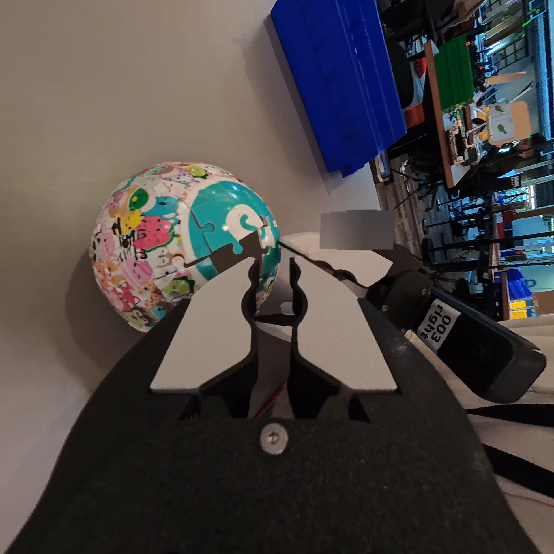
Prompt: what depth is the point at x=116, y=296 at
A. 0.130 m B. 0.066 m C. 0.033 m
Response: A

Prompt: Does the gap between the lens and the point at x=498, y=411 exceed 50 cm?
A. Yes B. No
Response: B

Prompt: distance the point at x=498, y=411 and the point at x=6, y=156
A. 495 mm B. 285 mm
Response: A

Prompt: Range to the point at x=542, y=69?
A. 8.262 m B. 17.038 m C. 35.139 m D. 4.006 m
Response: D

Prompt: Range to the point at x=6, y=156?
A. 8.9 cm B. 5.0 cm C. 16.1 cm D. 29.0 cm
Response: C

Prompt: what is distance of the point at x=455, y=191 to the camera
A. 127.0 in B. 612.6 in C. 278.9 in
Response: A

